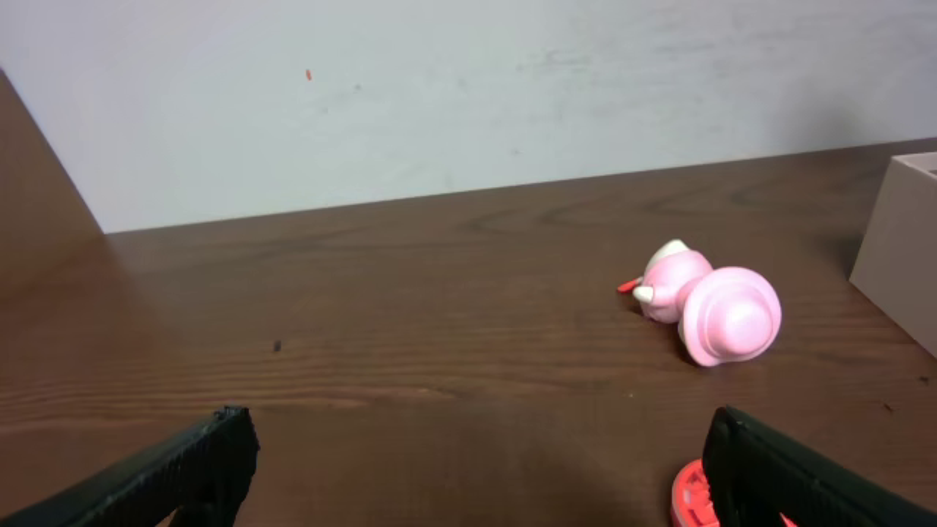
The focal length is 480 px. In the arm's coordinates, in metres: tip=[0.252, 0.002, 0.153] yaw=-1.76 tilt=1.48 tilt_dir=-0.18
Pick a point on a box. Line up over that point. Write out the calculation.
Box: at (896, 262)
Where the gripper would land: below the image
Gap right in the image ≈ 0.275 m
Gap up in the image ≈ 0.209 m
Image right, in the arm's axes = (cos(yaw), sin(yaw)) = (cos(-1.76), sin(-1.76)) = (-0.188, -0.982)
Image up, in the arm's axes = (-sin(yaw), cos(yaw)) = (0.982, -0.188)
Move = gap right × image right + gap up × image up = 0.275 × (-0.188, -0.982) + 0.209 × (0.982, -0.188) = (0.154, -0.309) m
New position = tip + move = (0.252, 0.002) + (0.154, -0.309) = (0.406, -0.307) m
Length of the move = √(0.154² + (-0.309)²) = 0.345 m
Already lined up (within 0.02 m)? 0.345 ≥ 0.02, so no
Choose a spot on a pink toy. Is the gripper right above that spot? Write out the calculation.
Pink toy: at (723, 306)
Where the gripper would land: below the image
Gap right in the image ≈ 0.144 m
Gap up in the image ≈ 0.174 m
Image right, in the arm's axes = (cos(yaw), sin(yaw)) = (cos(-1.76), sin(-1.76)) = (-0.188, -0.982)
Image up, in the arm's axes = (-sin(yaw), cos(yaw)) = (0.982, -0.188)
Move = gap right × image right + gap up × image up = 0.144 × (-0.188, -0.982) + 0.174 × (0.982, -0.188) = (0.144, -0.174) m
New position = tip + move = (0.252, 0.002) + (0.144, -0.174) = (0.396, -0.172) m
Length of the move = √(0.144² + (-0.174)²) = 0.226 m
Lined up (within 0.02 m)? 0.226 ≥ 0.02, so no
